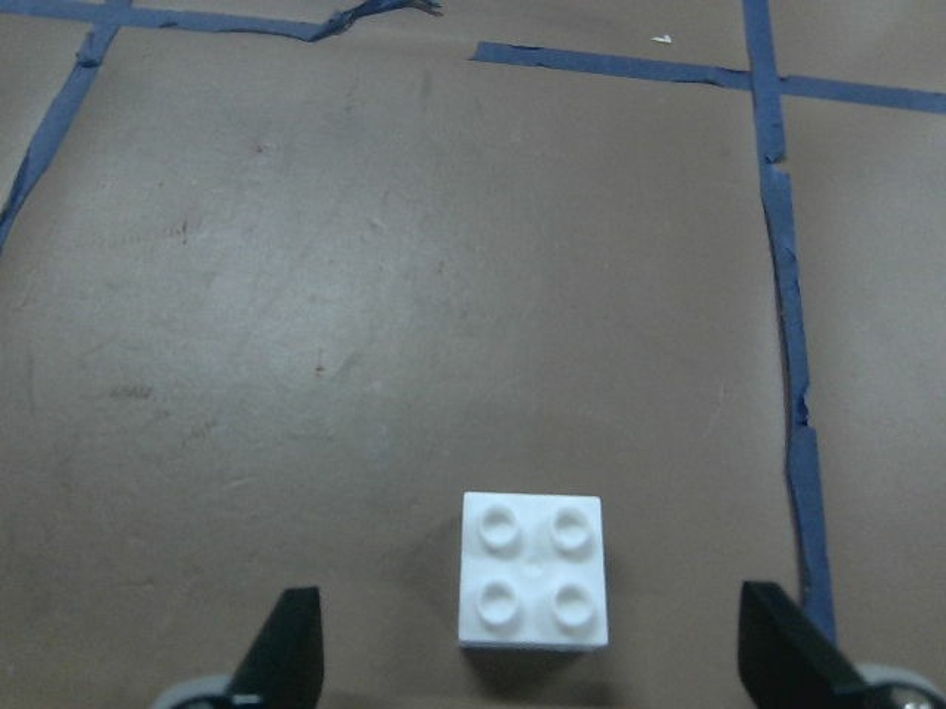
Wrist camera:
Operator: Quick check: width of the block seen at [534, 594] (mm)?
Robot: 31
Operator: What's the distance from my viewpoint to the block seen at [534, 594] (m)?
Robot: 0.148
